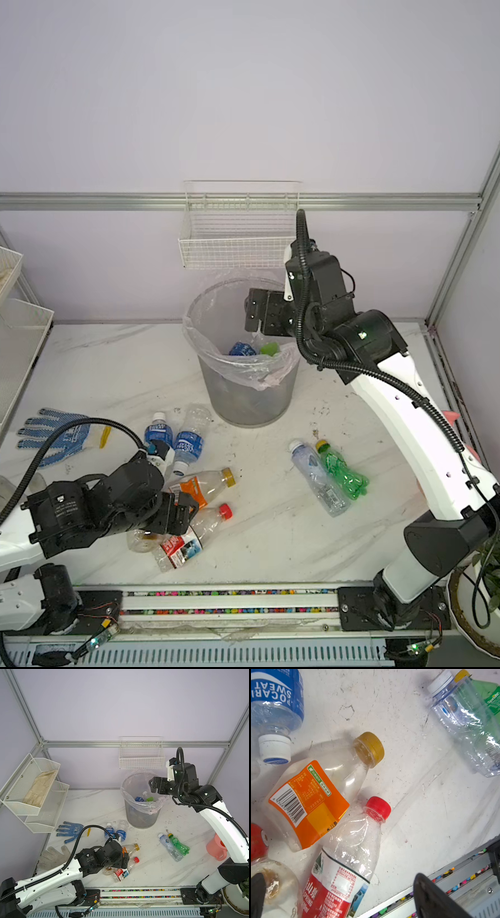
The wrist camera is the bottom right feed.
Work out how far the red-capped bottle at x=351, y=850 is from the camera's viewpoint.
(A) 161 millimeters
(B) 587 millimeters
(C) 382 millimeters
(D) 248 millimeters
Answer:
(A) 161 millimeters
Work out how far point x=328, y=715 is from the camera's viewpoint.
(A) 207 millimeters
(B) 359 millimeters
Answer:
(A) 207 millimeters
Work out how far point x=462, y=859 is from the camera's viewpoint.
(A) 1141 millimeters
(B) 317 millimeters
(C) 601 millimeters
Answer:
(B) 317 millimeters
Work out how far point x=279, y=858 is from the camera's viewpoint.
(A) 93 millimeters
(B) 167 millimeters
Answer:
(B) 167 millimeters
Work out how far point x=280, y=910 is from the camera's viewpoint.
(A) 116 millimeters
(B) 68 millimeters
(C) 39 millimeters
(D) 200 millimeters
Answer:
(A) 116 millimeters
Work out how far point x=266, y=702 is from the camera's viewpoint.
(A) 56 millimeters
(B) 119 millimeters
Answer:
(B) 119 millimeters
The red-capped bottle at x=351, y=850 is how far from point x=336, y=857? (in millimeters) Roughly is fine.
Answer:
17 millimeters
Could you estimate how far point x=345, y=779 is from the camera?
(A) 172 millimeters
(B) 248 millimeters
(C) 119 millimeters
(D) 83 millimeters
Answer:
(A) 172 millimeters
